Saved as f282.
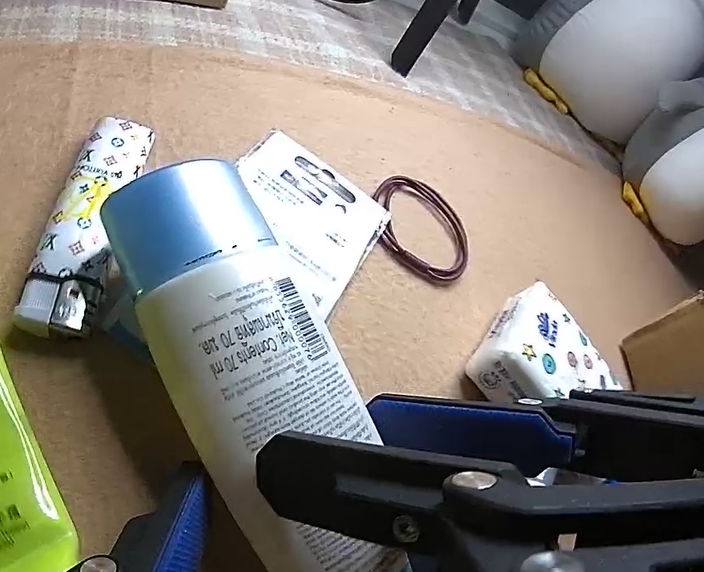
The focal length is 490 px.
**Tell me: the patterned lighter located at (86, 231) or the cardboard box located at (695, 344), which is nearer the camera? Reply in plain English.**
I'd say the patterned lighter.

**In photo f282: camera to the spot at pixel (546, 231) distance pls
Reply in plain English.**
Close to 0.280 metres.

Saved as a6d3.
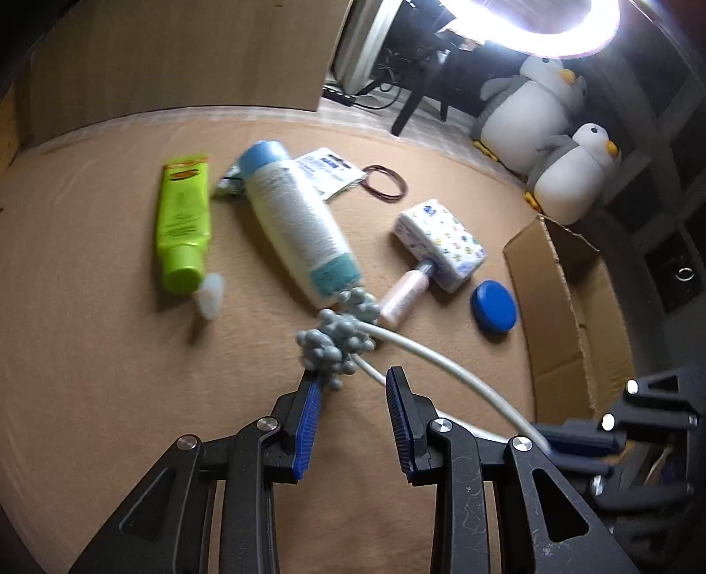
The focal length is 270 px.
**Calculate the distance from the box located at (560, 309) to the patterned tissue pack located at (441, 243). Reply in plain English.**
I get 0.123 metres.

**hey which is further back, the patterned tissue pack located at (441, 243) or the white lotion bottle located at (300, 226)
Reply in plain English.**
The patterned tissue pack is the farther one.

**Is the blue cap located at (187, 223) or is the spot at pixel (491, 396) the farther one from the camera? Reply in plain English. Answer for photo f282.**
That's the spot at pixel (491, 396).

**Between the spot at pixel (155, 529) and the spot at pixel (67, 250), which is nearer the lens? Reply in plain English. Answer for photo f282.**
It looks like the spot at pixel (155, 529) is nearer.

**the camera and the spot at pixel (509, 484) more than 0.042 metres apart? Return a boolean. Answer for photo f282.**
true

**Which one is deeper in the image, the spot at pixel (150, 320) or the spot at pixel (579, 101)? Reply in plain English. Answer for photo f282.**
I think the spot at pixel (579, 101).

